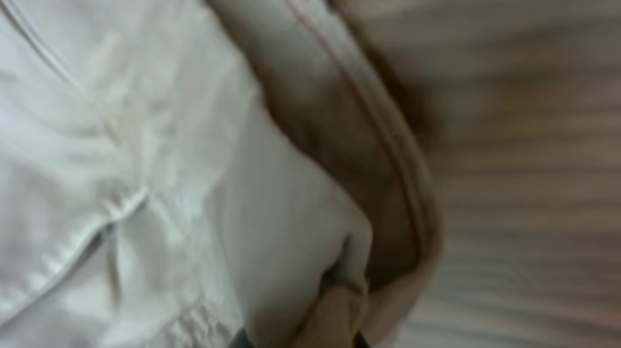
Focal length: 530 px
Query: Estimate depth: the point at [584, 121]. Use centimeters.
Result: Approximately 12.9 cm.
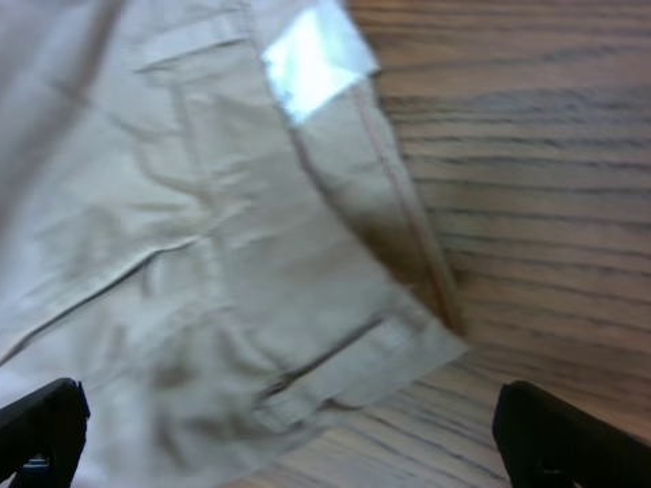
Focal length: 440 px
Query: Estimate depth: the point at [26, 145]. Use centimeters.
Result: Approximately 23.6 cm.
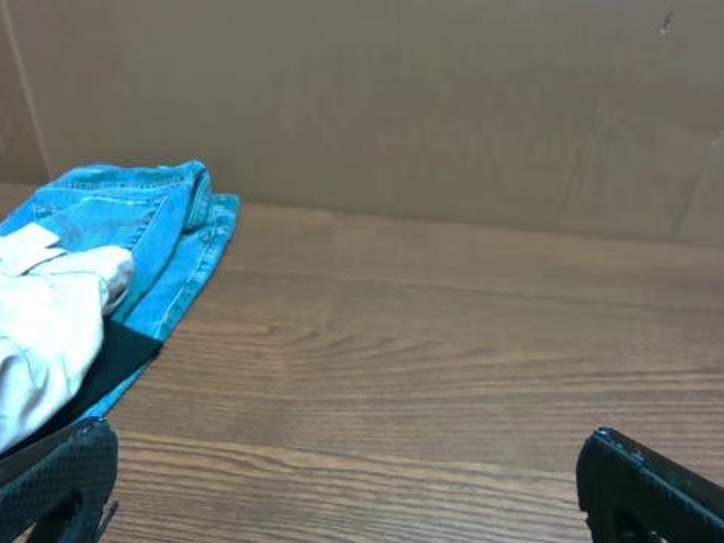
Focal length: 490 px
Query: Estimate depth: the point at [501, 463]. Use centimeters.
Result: Approximately 30.1 cm.
